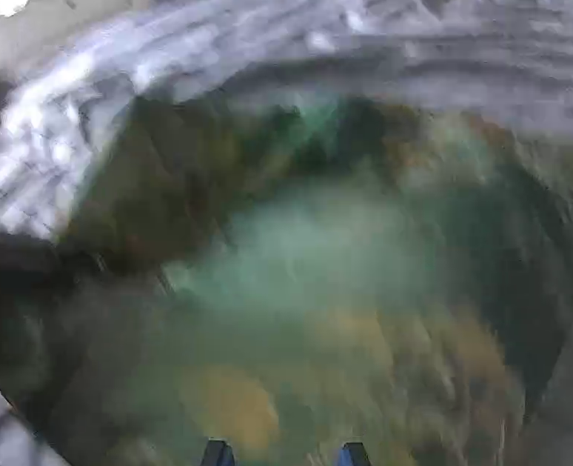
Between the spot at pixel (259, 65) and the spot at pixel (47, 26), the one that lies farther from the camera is the spot at pixel (47, 26).
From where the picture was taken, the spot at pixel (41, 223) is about 39.9cm away.
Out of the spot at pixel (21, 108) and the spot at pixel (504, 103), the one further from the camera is the spot at pixel (21, 108).
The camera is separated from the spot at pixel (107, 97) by 57.3cm.
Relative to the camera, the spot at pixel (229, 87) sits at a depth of 52.0cm.
